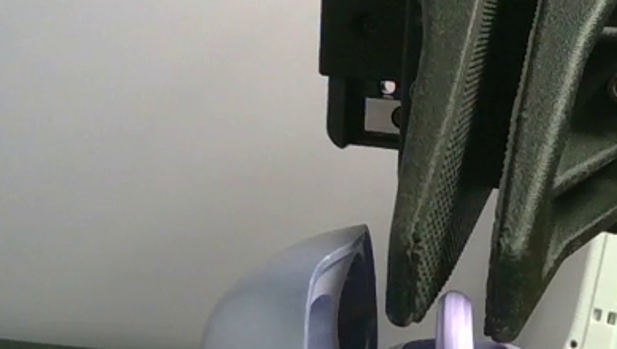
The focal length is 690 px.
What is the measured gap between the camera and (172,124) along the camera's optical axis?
804 mm

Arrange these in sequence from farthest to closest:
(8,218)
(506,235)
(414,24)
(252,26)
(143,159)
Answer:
(8,218) → (143,159) → (252,26) → (414,24) → (506,235)

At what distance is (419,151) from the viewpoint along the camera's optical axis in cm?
10.3

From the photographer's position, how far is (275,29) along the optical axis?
749 mm

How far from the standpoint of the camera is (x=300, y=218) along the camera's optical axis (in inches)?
31.17

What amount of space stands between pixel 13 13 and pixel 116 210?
242 millimetres

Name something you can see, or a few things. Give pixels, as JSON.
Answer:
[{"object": "lilac earbud", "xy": [454, 343]}]

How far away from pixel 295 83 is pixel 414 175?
66.4 cm

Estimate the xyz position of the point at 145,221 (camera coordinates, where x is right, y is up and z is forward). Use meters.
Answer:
(-0.177, -0.050, 0.839)

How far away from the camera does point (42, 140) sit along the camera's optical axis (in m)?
0.85

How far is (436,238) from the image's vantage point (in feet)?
0.33

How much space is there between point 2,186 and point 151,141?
19.0cm

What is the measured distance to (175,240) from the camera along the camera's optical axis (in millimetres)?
834

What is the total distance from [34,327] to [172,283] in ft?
0.60

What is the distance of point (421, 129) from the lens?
10.5 centimetres

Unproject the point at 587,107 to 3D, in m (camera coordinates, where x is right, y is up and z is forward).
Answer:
(0.054, 0.013, 0.126)

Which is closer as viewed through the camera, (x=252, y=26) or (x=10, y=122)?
(x=252, y=26)

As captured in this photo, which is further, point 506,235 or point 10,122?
point 10,122
